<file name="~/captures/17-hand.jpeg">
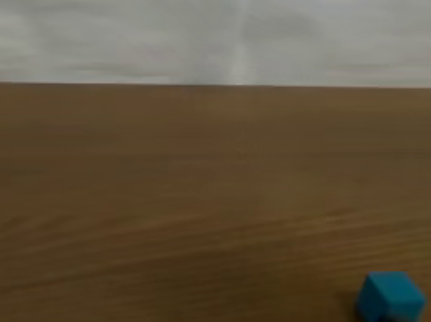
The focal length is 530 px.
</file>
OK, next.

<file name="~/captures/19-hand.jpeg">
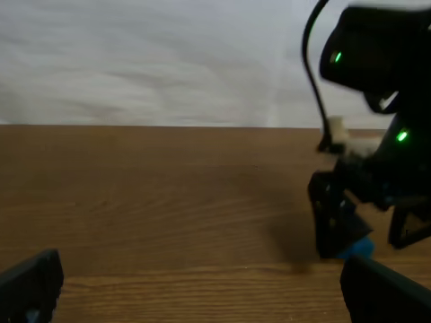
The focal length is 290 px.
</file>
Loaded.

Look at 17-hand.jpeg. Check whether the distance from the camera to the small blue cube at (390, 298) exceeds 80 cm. No
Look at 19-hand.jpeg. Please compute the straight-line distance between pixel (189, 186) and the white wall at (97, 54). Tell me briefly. Best guess: 32.0 cm.
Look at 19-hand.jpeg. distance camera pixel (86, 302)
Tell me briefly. 26.1 cm from the camera.
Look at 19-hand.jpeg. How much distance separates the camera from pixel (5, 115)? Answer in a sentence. It's 55.9 cm away.
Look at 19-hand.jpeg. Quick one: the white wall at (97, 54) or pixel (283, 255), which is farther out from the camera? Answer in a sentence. The white wall at (97, 54) is further.
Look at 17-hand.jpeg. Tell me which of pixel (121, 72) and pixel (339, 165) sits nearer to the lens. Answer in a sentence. The nearer one is pixel (339, 165).
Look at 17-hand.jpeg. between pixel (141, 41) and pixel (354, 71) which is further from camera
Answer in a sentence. The farther one is pixel (354, 71).
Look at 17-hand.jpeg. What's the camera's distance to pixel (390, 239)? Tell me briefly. Approximately 45.4 cm.
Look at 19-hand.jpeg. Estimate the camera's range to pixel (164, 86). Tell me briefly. About 59.4 cm from the camera.
